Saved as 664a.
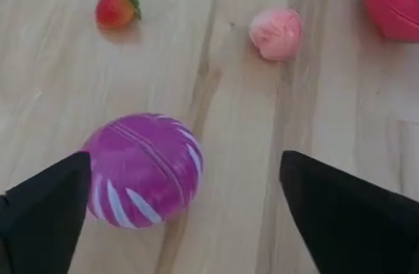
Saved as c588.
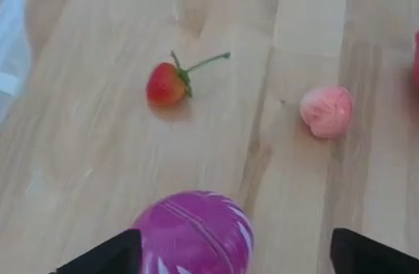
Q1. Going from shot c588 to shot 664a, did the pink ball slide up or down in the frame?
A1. Up.

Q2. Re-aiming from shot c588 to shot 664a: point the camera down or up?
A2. Down.

